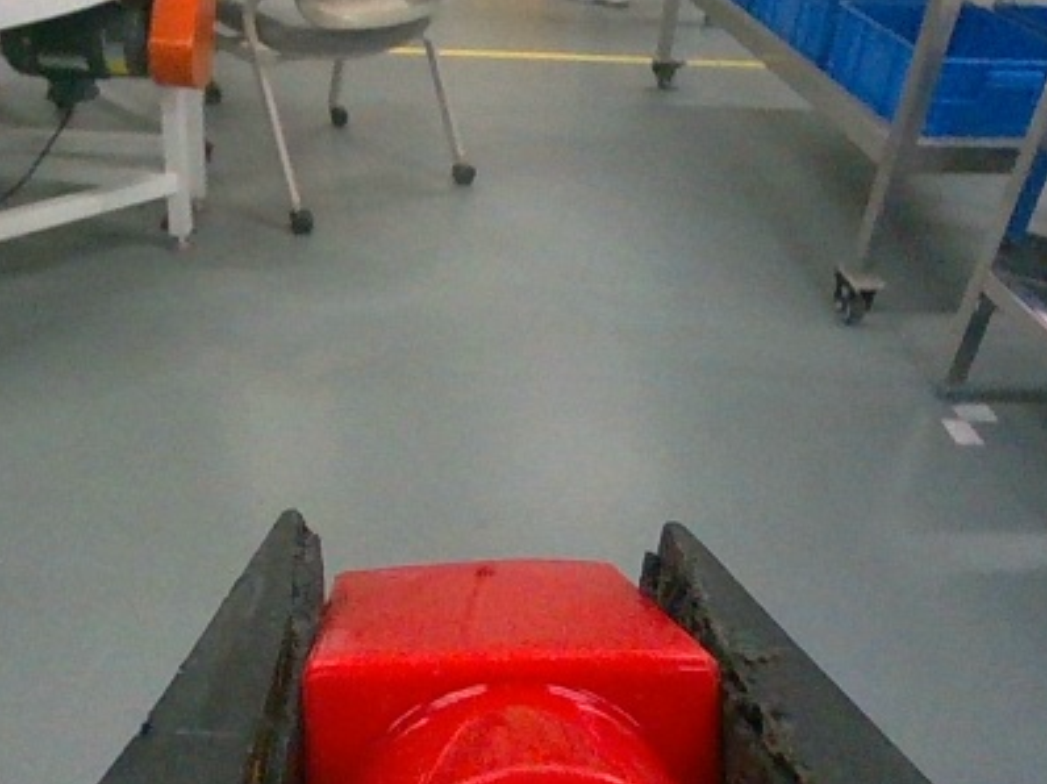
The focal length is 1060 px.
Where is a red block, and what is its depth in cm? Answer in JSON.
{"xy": [503, 716], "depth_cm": 7.2}
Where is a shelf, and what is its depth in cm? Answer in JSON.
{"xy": [898, 143], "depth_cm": 196.6}
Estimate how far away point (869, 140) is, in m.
2.075
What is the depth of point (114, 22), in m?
1.943
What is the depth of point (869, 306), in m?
2.143
